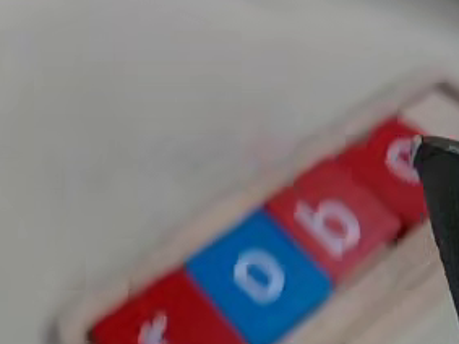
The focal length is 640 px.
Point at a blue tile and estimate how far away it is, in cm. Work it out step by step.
Position in the image: (265, 286)
Endpoints: (224, 235), (298, 323)
Apparent span = √((298 - 224)² + (323 - 235)²) = 115 px
Real span ≈ 3.1 cm
Distance from the camera = focal length · real span / apparent span = 640 · 3.1 / 115 = 17.3 cm
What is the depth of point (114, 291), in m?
0.175
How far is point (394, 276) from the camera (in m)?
0.181
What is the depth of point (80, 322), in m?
0.171
